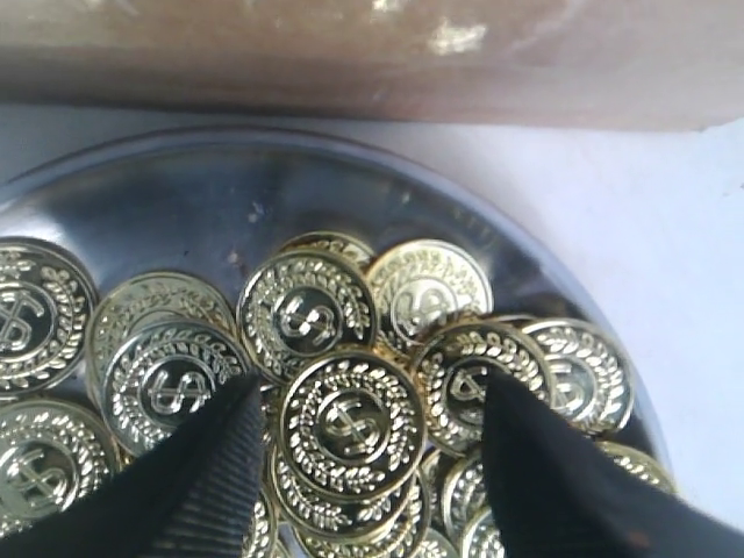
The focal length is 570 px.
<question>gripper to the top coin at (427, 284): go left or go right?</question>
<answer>From what I can see, right.</answer>
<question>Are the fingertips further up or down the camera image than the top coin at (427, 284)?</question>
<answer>In the camera image, the fingertips appear further down.</answer>
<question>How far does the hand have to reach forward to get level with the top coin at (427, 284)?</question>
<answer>Looks like 0.020 m.</answer>
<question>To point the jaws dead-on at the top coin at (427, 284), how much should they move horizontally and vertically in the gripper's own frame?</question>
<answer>Move 0.012 m right and 0.021 m up.</answer>
